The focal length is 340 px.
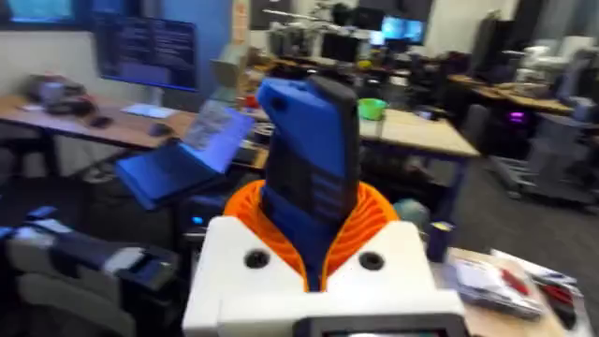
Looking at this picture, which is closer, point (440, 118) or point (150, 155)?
point (150, 155)

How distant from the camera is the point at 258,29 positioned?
17.446ft

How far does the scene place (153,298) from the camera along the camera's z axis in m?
0.41

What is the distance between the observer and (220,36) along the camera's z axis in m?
2.70

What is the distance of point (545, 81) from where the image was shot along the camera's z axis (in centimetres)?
401.7

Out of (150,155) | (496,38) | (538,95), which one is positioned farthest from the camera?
(496,38)

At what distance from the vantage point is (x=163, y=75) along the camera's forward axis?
1875 mm

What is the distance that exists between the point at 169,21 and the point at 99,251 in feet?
5.26

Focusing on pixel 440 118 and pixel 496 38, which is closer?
pixel 440 118

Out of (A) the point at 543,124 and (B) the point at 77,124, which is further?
(A) the point at 543,124

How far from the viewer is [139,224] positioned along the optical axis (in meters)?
2.20

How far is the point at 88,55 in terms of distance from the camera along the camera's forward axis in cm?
250.4

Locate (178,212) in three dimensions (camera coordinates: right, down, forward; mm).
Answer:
(-419, 161, 1147)

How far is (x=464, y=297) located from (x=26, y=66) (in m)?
2.55

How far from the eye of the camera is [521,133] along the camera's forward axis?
4.16 meters

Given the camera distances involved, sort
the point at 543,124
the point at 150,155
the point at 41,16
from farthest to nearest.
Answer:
the point at 543,124 → the point at 41,16 → the point at 150,155

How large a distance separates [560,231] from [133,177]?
327.0 cm

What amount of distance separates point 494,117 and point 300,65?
2614 mm

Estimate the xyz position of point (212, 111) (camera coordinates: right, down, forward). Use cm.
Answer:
(-34.6, -19.9, 130.7)

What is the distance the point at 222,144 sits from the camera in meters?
1.21

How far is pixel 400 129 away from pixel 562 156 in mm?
2187

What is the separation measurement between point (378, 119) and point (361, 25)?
10.995 feet

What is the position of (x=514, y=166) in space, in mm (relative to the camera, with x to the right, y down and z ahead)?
(2324, 25, 3778)
